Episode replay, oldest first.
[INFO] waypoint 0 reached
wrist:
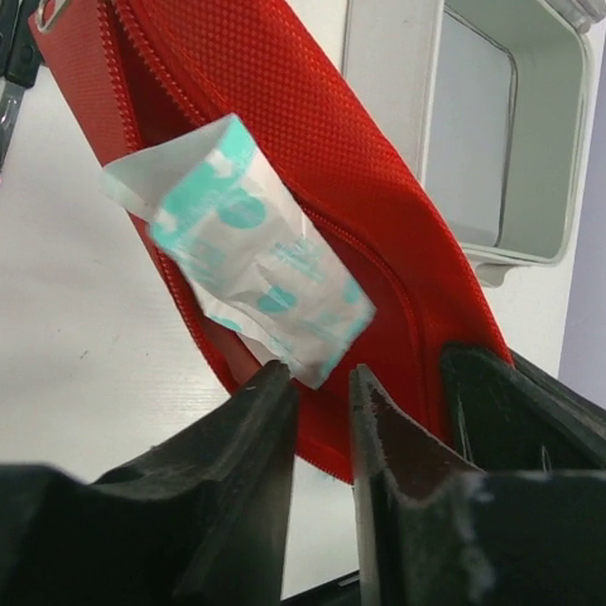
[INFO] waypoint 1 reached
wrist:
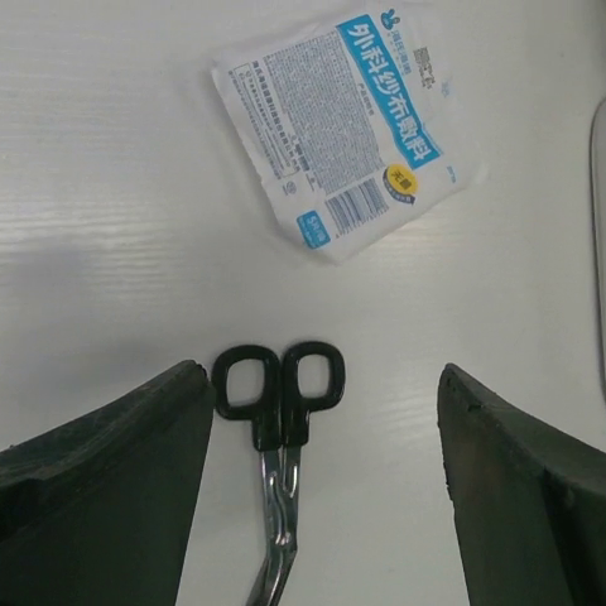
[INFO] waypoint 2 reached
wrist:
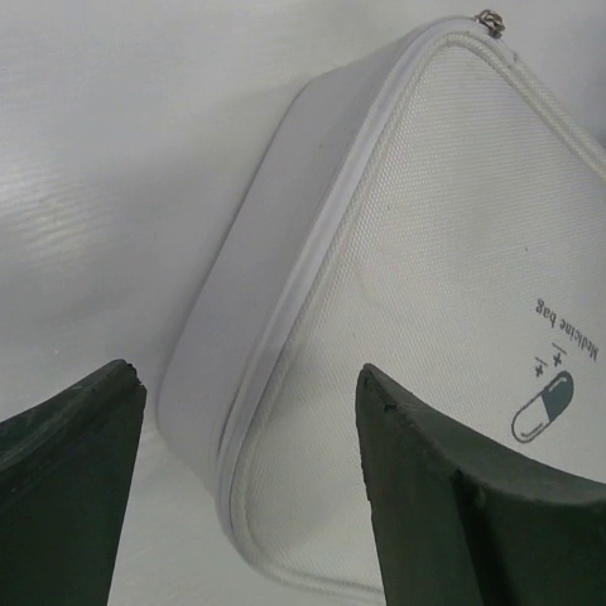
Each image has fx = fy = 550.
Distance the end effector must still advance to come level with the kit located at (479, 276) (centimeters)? 6.5 centimetres
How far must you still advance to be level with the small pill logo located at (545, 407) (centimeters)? 3.6 centimetres
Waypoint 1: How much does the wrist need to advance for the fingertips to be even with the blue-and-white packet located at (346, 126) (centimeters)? 13.2 centimetres
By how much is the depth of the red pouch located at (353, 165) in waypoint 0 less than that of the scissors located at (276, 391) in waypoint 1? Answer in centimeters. 12.9 centimetres
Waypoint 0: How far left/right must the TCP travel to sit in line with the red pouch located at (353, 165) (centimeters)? right 0.8 centimetres
